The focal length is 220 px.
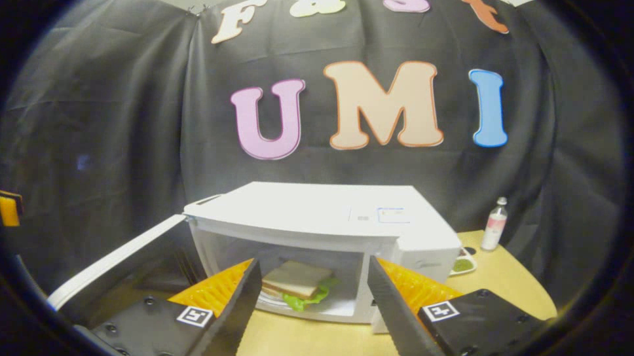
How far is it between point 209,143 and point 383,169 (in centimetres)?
64.8

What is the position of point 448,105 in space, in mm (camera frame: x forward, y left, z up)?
(527, -412, 253)

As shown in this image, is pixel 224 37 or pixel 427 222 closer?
pixel 427 222

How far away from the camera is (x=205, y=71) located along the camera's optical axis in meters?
0.69

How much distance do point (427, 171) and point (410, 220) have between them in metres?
0.41

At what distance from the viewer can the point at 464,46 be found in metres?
0.45

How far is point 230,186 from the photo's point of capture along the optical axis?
2.479 ft

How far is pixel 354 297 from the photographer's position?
332mm

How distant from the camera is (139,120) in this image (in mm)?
584

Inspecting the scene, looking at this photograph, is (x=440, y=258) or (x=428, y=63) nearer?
(x=440, y=258)

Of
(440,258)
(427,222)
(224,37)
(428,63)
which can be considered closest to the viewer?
(440,258)

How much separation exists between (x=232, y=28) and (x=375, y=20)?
587 millimetres

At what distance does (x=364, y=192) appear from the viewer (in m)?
0.41

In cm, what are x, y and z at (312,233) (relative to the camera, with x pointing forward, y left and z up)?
(25.1, 0.6, -7.7)

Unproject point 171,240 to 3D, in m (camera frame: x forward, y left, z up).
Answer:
(0.251, 0.222, -0.110)

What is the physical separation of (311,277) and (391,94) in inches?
23.37

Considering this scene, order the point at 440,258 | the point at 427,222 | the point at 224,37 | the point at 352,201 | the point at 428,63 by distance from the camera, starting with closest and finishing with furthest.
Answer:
1. the point at 440,258
2. the point at 427,222
3. the point at 352,201
4. the point at 428,63
5. the point at 224,37

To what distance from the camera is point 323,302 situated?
0.33 metres

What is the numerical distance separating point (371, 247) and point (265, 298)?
0.24 metres

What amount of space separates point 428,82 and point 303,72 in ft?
1.34

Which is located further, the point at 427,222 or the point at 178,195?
the point at 178,195

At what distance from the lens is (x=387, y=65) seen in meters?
0.55

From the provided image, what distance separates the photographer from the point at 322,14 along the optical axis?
549 mm
